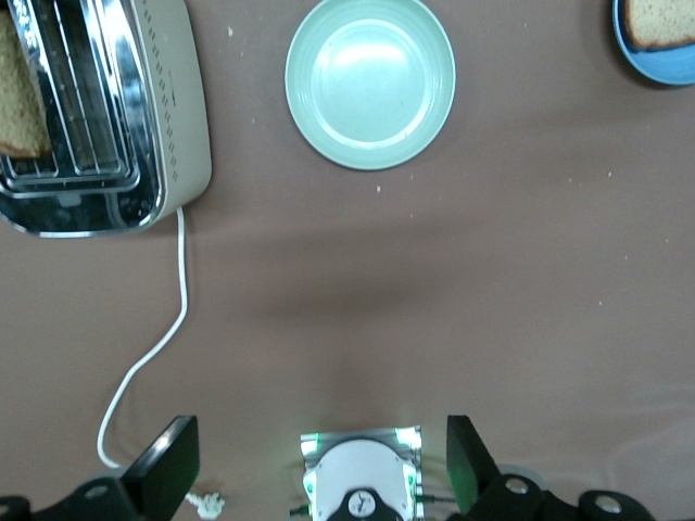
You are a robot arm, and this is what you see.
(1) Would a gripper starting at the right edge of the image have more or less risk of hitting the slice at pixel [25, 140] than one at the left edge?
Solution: less
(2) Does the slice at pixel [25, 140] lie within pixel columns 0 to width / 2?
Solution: yes
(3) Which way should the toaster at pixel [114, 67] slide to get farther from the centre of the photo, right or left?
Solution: left
